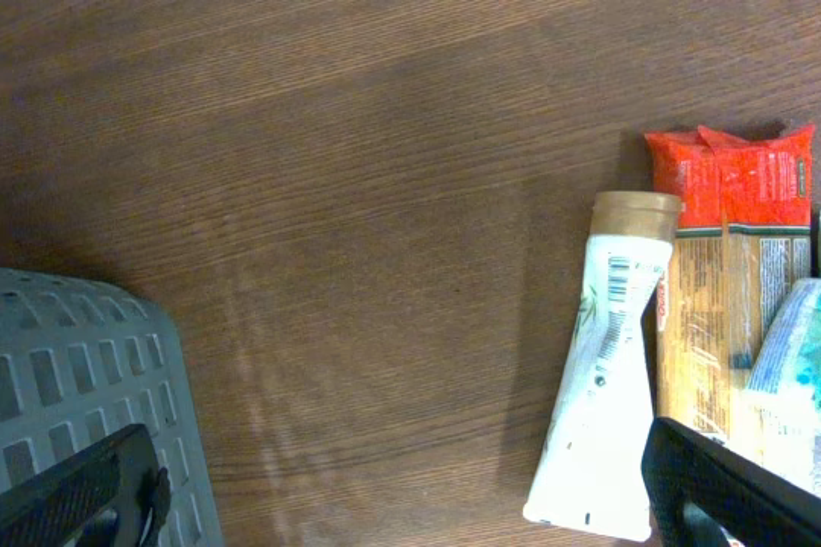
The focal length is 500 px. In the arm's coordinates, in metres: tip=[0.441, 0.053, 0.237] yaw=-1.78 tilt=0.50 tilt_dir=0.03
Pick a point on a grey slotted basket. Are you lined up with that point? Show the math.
Grey slotted basket: pixel (47, 351)
Going straight down, the gripper lands at: (447, 333)
Offset right in the image ~ -0.174 m
Offset up in the image ~ 0.001 m
Image right, in the arm's axes = (cos(yaw), sin(yaw)) = (cos(-1.78), sin(-1.78)) = (-0.208, -0.978)
Image up, in the arm's axes = (-sin(yaw), cos(yaw)) = (0.978, -0.208)
Move = offset right * image right + offset up * image up = -0.174 * (-0.208, -0.978) + 0.001 * (0.978, -0.208) = (0.037, 0.170) m
Goal = tip + move = (0.441, 0.053) + (0.037, 0.170) = (0.478, 0.223) m
Distance to move = sqrt(0.037**2 + 0.170**2) = 0.174 m
Lined up (within 0.02 m)? 0.174 >= 0.02, so no
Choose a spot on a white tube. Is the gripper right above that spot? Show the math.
White tube: pixel (589, 496)
Going straight down, the gripper lands at: (447, 333)
Offset right in the image ~ 0.090 m
Offset up in the image ~ -0.097 m
Image right, in the arm's axes = (cos(yaw), sin(yaw)) = (cos(-1.78), sin(-1.78)) = (-0.208, -0.978)
Image up, in the arm's axes = (-sin(yaw), cos(yaw)) = (0.978, -0.208)
Move = offset right * image right + offset up * image up = 0.090 * (-0.208, -0.978) + (-0.097) * (0.978, -0.208) = (-0.114, -0.068) m
Goal = tip + move = (0.441, 0.053) + (-0.114, -0.068) = (0.327, -0.015) m
Distance to move = sqrt((-0.114)**2 + (-0.068)**2) = 0.133 m
Lined up (within 0.02 m)? 0.133 >= 0.02, so no
